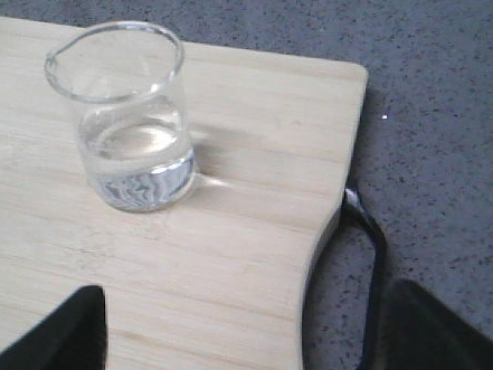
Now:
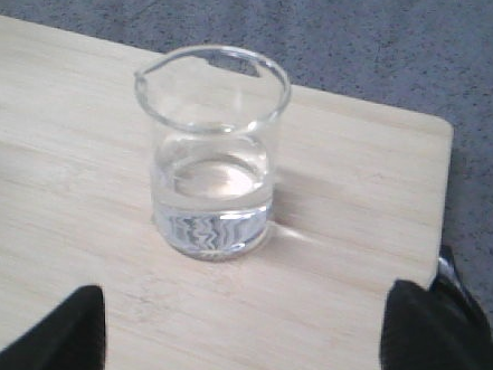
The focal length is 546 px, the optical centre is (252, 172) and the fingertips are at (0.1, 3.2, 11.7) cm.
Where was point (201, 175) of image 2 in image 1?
[122, 139]
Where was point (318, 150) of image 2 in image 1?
[242, 105]
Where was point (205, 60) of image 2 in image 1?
[111, 38]
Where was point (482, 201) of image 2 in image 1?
[397, 136]
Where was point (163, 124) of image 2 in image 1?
[73, 99]
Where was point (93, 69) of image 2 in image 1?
[35, 52]
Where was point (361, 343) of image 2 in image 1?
[272, 267]
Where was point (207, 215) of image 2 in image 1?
[133, 174]
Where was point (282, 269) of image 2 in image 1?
[205, 213]
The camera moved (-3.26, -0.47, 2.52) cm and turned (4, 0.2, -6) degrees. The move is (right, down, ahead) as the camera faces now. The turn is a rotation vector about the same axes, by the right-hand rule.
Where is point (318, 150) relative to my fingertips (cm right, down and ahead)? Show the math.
In image 1: (242, 105)
Lens distortion: small
Without the rotation = (242, 105) rotated by (-4, -0.2, 6) degrees = (245, 143)
Disparity in x = 245 − 318 = -73 px
Pixels from centre = 245 − 252 = -7 px
Depth = (focal length × move right − pixels from centre × move ahead) ÷ disparity = (546 × (-3.26) − (-7) × 2.52) ÷ (-73) = (-1779.96 − (-17.64)) ÷ (-73) = -1762.32 ÷ (-73) = 24.1 cm
Right of the camera = (x − centre x) × depth ÷ focal length = (318 − 252) × 24.1 ÷ 546 = 2.9 cm
Down from the camera = (y − centre y) × depth ÷ focal length = (150 − 172) × 24.1 ÷ 546 = -1.0 cm
From the fingertips = (right, down, depth) − fingertips = (2.9, -1.0, 24.1) − (0.1, 3.2, 11.7) = (2.8, -4.2, 12.4) cm
Between the fingers? no
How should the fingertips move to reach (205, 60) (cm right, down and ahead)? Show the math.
In image 1: (111, 38)
Lens distortion: small
Without the rotation = (111, 38) rotated by (-4, -0.2, 6) degrees = (124, 64)
Disparity in x = 124 − 205 = -81 px
Pixels from centre = 124 − 252 = -128 px
Depth = (focal length × move right − pixels from centre × move ahead) ÷ disparity = (546 × (-3.26) − (-128) × 2.52) ÷ (-81) = (-1779.96 − (-322.56)) ÷ (-81) = -1457.4 ÷ (-81) = 18.0 cm
Right of the camera = (x − centre x) × depth ÷ focal length = (205 − 252) × 18.0 ÷ 546 = -1.5 cm
Down from the camera = (y − centre y) × depth ÷ focal length = (60 − 172) × 18.0 ÷ 546 = -3.7 cm
From the fingertips = (right, down, depth) − fingertips = (-1.5, -3.7, 18.0) − (0.1, 3.2, 11.7) = (-1.6, -6.9, 6.3) cm
Between the fingers? no
